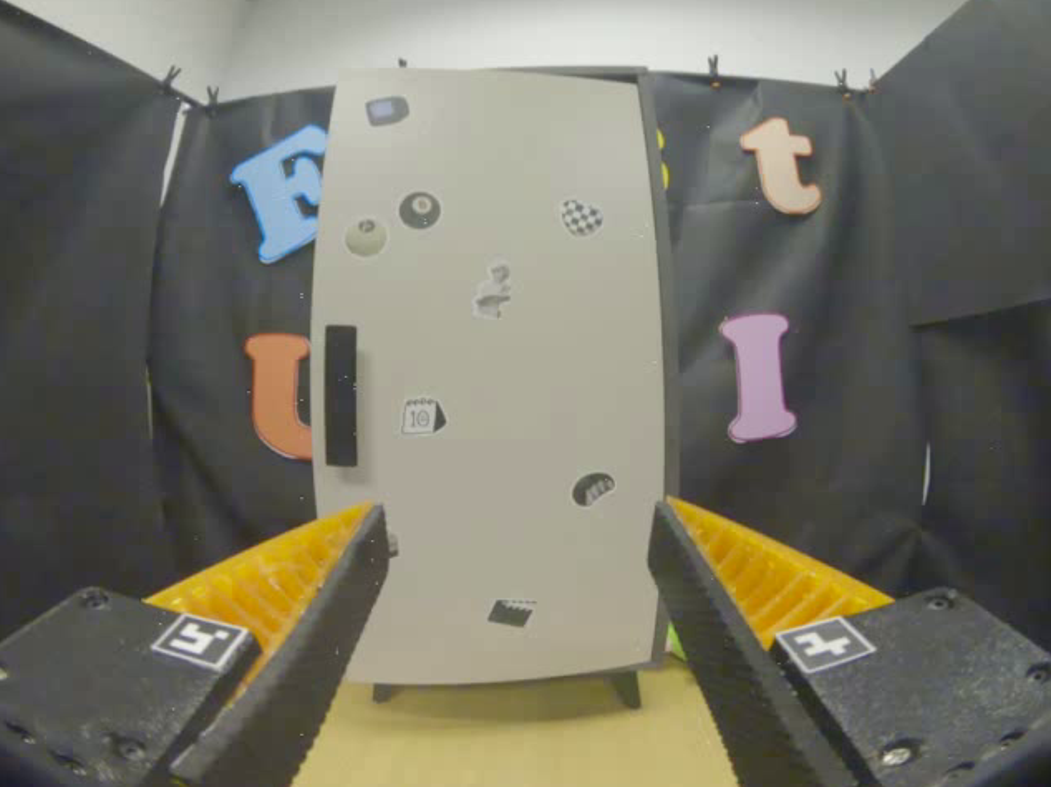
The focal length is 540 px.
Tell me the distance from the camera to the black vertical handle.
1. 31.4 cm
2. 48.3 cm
2. 48.3 cm
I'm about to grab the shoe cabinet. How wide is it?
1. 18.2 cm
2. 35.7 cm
2. 35.7 cm
